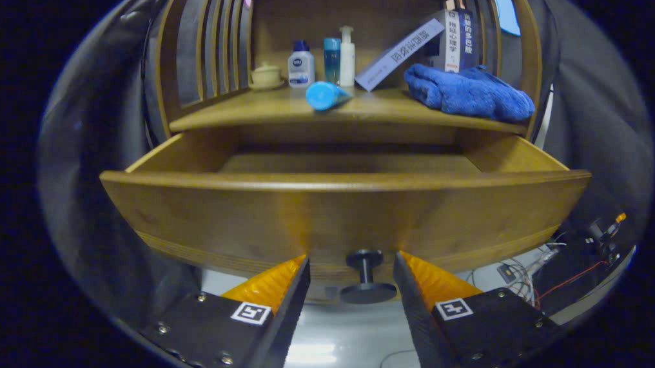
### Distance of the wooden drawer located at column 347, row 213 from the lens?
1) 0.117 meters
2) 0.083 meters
1)

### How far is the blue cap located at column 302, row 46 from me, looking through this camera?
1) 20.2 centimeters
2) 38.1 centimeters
2)

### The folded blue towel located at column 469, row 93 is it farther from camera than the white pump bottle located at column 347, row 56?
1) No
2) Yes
1)

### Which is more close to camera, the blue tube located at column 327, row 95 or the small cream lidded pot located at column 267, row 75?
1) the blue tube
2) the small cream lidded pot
1)

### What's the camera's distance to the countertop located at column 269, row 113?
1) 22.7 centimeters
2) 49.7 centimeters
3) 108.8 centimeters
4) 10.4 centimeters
1)

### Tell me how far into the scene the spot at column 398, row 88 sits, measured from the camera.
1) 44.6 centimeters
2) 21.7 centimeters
1)

